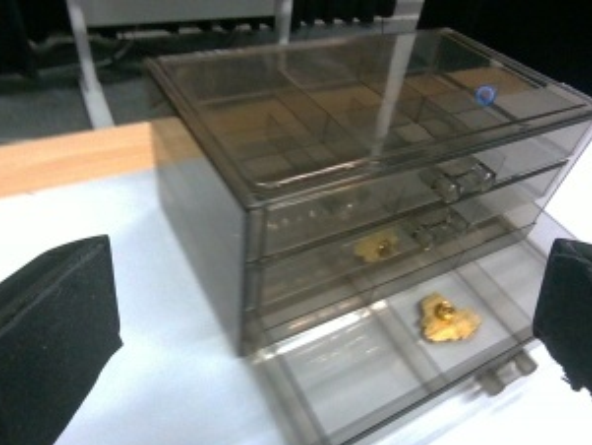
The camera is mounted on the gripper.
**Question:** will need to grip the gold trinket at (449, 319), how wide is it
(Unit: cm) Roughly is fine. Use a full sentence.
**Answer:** The gold trinket at (449, 319) has a width of 2 centimeters.

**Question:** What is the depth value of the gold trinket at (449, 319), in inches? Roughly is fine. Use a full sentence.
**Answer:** The gold trinket at (449, 319) has a depth from the camera of 10 inches.

